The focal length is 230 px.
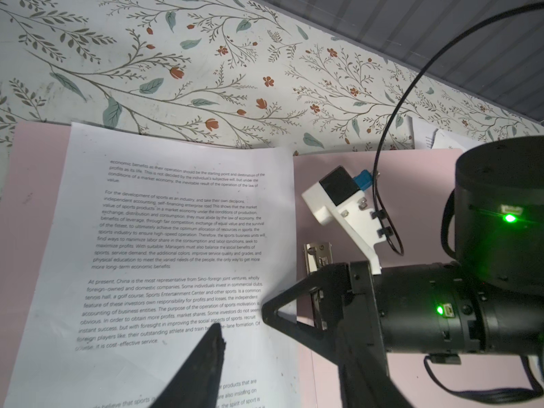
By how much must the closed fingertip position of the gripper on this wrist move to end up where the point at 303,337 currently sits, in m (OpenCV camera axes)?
(0.023, 0.049, 0.088)

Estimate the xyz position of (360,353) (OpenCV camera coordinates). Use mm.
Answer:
(29, 45, 73)

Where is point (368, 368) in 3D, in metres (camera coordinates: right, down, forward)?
(0.029, 0.046, 0.068)

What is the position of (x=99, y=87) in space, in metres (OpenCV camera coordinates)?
(-0.179, -0.113, 0.245)

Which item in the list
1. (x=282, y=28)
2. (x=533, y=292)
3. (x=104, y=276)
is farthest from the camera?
(x=282, y=28)

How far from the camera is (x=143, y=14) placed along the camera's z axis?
0.29 m

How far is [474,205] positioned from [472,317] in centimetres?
7.1

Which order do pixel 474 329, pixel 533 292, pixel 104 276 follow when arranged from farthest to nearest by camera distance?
pixel 104 276 → pixel 474 329 → pixel 533 292

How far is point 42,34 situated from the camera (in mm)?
244

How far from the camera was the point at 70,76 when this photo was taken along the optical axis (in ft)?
0.79

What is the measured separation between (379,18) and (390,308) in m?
0.48

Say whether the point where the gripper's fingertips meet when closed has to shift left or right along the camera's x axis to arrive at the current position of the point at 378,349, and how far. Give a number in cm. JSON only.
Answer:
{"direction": "right", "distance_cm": 6.0}

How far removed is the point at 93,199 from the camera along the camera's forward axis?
21.1 cm

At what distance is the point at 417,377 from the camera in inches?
9.67

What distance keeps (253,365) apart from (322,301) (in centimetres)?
8.8

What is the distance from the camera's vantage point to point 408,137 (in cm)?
37.4

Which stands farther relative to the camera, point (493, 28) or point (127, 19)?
point (493, 28)

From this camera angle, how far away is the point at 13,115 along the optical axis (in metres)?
0.21

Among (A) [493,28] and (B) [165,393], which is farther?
(A) [493,28]

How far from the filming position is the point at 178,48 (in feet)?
0.95

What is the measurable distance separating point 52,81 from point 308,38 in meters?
0.34

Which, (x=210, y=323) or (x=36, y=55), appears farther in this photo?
(x=36, y=55)

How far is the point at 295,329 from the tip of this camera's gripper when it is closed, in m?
0.11

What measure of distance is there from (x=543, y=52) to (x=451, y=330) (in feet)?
2.06

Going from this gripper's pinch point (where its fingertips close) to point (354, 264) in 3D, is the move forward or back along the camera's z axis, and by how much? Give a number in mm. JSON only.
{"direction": "forward", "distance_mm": 56}

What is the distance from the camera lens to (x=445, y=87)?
45.8cm

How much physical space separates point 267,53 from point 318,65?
86mm
